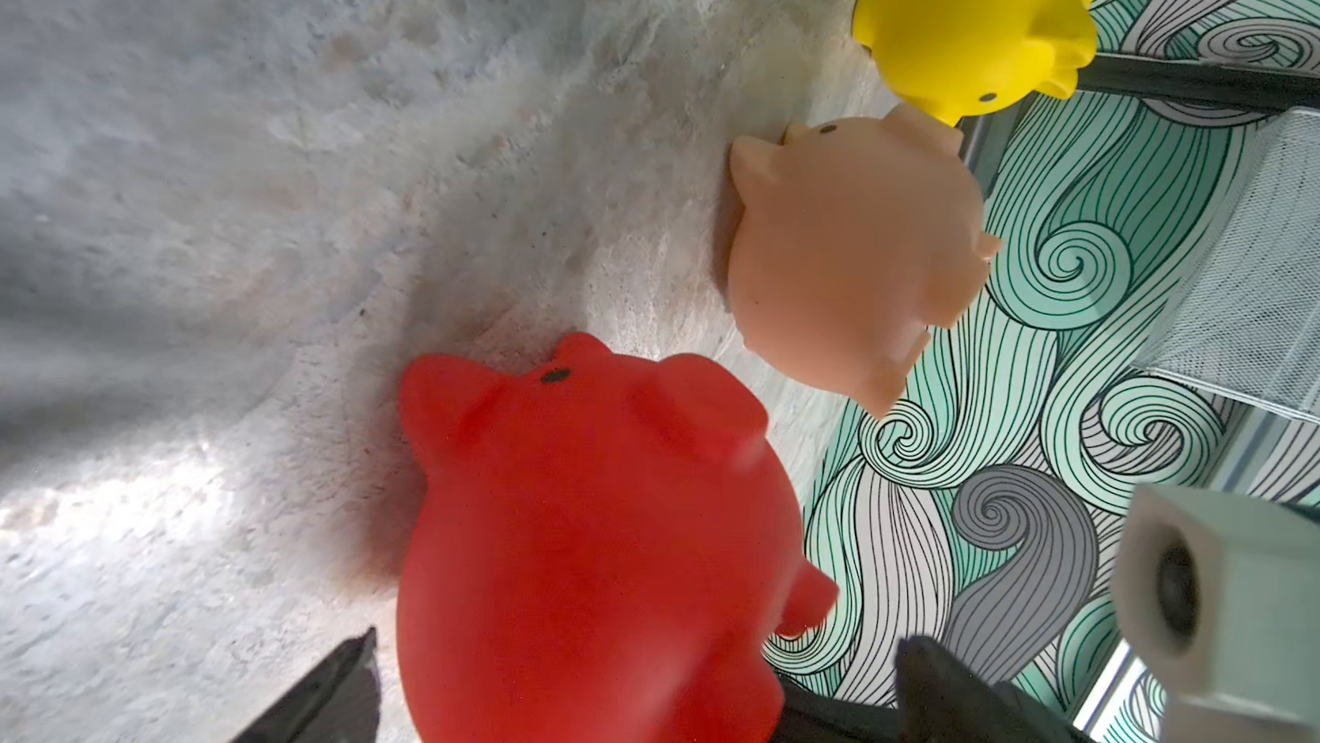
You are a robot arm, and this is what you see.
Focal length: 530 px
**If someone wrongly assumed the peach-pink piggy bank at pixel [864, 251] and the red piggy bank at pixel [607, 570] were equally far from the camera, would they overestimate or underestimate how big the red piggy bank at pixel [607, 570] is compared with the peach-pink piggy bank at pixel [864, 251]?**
Overestimate

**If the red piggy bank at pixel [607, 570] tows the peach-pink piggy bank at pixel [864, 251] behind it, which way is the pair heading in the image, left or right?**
Left

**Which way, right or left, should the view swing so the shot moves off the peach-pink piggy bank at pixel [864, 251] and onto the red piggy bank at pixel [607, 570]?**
Left

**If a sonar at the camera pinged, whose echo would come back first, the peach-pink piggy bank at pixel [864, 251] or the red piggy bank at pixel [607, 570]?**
The red piggy bank

